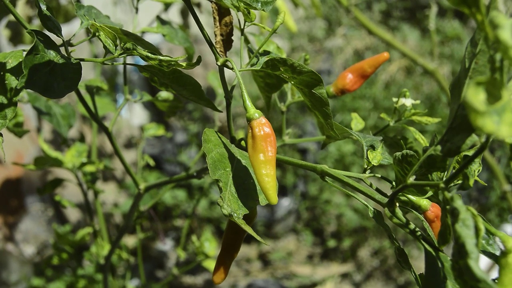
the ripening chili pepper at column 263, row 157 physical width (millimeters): 12
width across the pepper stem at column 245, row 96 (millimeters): 3
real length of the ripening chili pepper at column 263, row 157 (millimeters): 38
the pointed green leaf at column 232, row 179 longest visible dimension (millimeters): 56
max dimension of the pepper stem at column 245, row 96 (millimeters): 30
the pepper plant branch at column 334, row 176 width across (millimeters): 4
